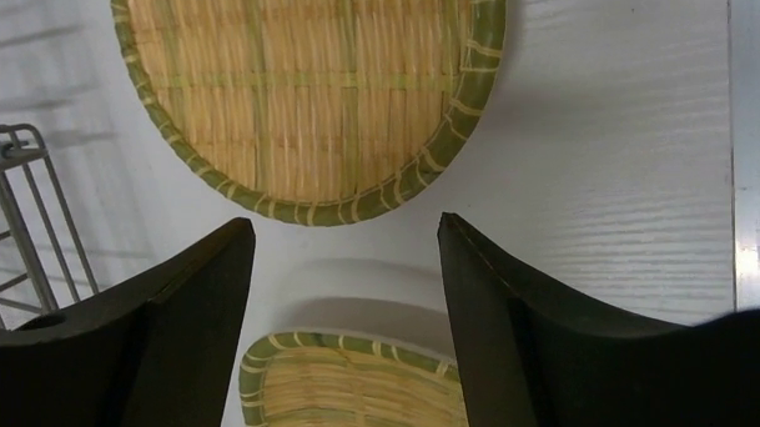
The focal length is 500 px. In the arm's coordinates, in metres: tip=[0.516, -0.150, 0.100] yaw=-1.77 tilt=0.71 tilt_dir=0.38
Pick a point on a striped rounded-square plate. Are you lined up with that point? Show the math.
Striped rounded-square plate: at (361, 395)
Going straight down, the gripper lands at: (403, 177)
Gap right in the image: about -0.029 m
Gap up in the image: about -0.129 m
Image right, in the arm's axes = (cos(yaw), sin(yaw)) = (cos(-1.77), sin(-1.77)) = (-0.198, -0.980)
Image up, in the arm's axes = (-sin(yaw), cos(yaw)) = (0.980, -0.198)
Move = gap right * image right + gap up * image up = -0.029 * (-0.198, -0.980) + (-0.129) * (0.980, -0.198) = (-0.121, 0.054) m
Target = tip + move = (0.516, -0.150) + (-0.121, 0.054) = (0.395, -0.096) m
Length of the move = sqrt((-0.121)^2 + 0.054^2) = 0.133 m
Lined up (within 0.02 m)? 0.133 >= 0.02, so no
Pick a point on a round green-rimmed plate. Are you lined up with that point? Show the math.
Round green-rimmed plate: at (306, 35)
Going straight down, the gripper lands at: (403, 177)
Gap right in the image: about -0.047 m
Gap up in the image: about 0.053 m
Image right, in the arm's axes = (cos(yaw), sin(yaw)) = (cos(-1.77), sin(-1.77)) = (-0.198, -0.980)
Image up, in the arm's axes = (-sin(yaw), cos(yaw)) = (0.980, -0.198)
Move = gap right * image right + gap up * image up = -0.047 * (-0.198, -0.980) + 0.053 * (0.980, -0.198) = (0.061, 0.036) m
Target = tip + move = (0.516, -0.150) + (0.061, 0.036) = (0.577, -0.114) m
Length of the move = sqrt(0.061^2 + 0.036^2) = 0.071 m
Lined up (within 0.02 m)? 0.071 >= 0.02, so no
